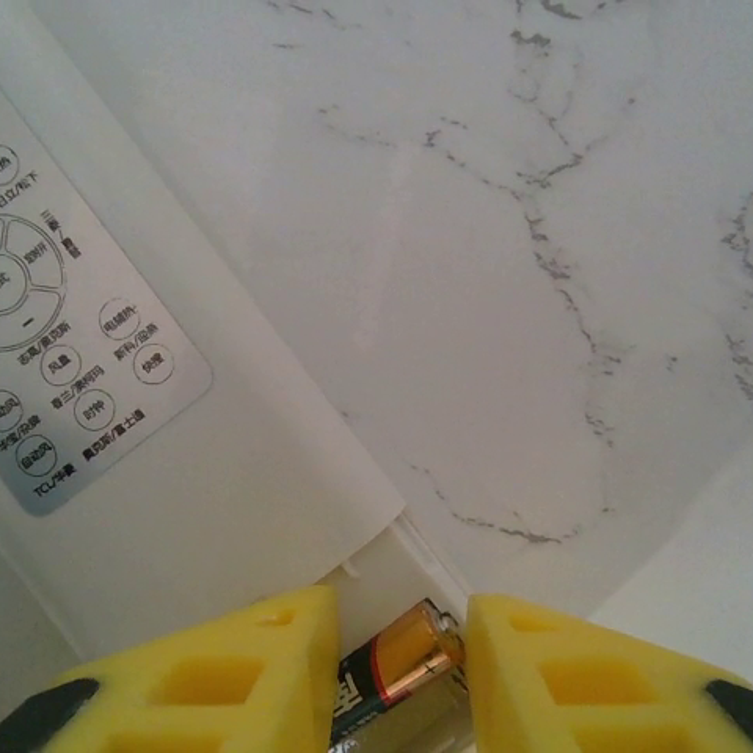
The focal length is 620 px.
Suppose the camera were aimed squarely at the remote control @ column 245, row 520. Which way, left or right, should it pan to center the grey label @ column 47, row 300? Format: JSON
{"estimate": "left"}
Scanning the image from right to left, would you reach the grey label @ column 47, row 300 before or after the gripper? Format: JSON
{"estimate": "after"}
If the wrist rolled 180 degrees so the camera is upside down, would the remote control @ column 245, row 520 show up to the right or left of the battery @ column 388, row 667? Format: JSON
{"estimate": "right"}
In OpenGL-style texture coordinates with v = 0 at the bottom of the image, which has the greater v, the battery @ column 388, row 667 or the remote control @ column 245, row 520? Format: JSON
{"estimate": "the remote control"}
